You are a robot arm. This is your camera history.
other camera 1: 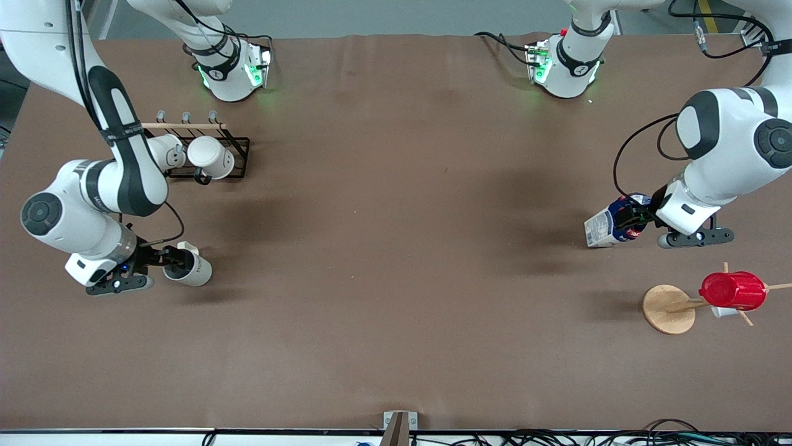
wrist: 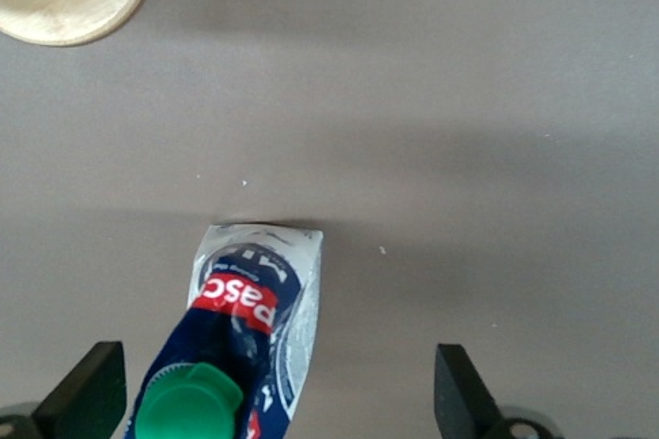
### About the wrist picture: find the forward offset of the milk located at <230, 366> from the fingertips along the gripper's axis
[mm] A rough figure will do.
About 7 millimeters along the axis.

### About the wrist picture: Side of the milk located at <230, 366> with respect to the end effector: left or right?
From what I can see, left.

